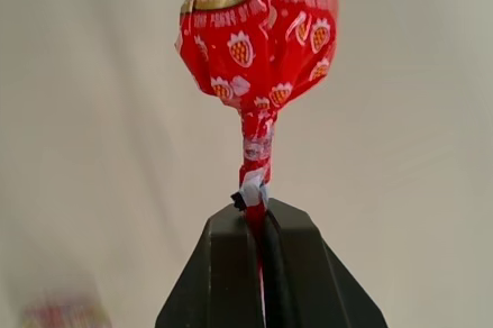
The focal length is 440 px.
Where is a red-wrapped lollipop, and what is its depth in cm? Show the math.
Pixel: (259, 20)
Edge pixels: (177, 40), (299, 95)
Apparent span = √((299 − 177)² + (95 − 40)²) = 134 px
Real span ≈ 2.8 cm
Distance from the camera = focal length × real span / apparent span = 440 × 2.8 / 134 = 9.2 cm
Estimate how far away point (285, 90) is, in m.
0.088
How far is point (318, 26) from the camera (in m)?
0.087
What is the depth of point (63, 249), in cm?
16.7
